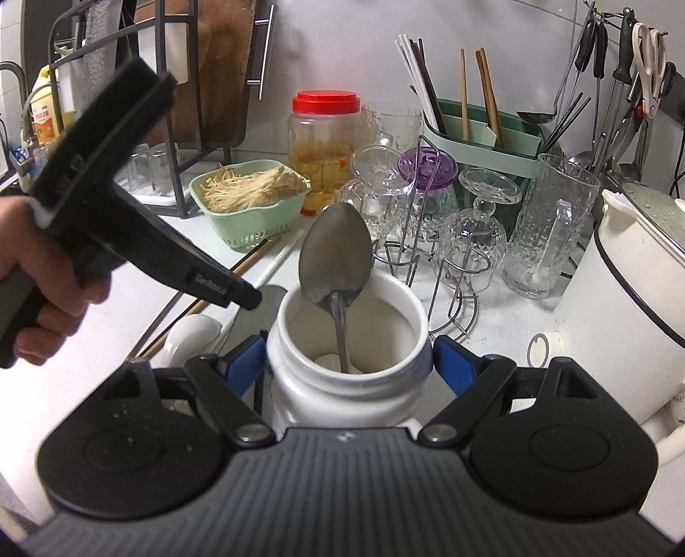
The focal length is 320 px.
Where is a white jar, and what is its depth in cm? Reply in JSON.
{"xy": [342, 378], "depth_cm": 10.0}
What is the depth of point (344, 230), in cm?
12.0
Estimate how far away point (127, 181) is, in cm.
45.8
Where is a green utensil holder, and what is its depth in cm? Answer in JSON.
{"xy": [483, 137], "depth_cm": 34.9}
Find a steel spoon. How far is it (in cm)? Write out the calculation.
Location: (336, 253)
Edge pixels: (299, 278), (361, 291)
Size in the image = √((361 - 299)² + (291 - 278)²) = 63 px
Actual size ≈ 2.6 cm
Distance from the camera = focal length × actual size / size in the image = 320 × 2.6 / 63 = 13.2 cm
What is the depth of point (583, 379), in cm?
6.6
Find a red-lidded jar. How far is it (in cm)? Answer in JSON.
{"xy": [325, 150], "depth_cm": 39.9}
